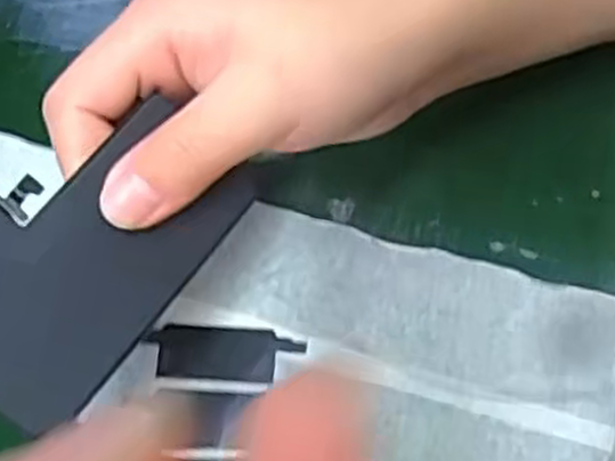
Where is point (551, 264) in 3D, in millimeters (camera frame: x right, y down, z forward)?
(82, 11, 309)

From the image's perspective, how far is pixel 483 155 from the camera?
32.7cm

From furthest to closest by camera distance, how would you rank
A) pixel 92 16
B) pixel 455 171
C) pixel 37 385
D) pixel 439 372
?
pixel 92 16, pixel 455 171, pixel 439 372, pixel 37 385

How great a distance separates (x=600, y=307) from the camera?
0.991 ft

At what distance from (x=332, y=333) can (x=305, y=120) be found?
0.090 metres

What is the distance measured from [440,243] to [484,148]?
41 millimetres

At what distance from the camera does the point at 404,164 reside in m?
0.326

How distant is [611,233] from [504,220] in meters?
0.036

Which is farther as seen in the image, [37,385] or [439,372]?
[439,372]

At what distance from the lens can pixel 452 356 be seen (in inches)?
11.68

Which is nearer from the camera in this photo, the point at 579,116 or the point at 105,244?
the point at 105,244

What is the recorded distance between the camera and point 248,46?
236 millimetres

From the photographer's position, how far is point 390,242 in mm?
315

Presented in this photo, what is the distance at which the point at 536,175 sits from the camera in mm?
324

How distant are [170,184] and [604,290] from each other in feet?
0.508

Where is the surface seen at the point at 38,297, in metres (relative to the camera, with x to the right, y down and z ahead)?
(-0.068, 0.017, 0.231)

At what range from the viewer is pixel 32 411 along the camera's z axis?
8.91 inches

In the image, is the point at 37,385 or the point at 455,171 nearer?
the point at 37,385

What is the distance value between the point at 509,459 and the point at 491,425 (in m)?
0.012

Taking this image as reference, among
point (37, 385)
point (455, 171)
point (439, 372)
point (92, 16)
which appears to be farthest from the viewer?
point (92, 16)

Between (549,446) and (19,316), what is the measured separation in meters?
0.164

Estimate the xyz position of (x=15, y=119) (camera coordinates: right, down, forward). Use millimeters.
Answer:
(-109, -42, 339)

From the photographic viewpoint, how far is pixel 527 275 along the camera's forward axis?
12.10 inches
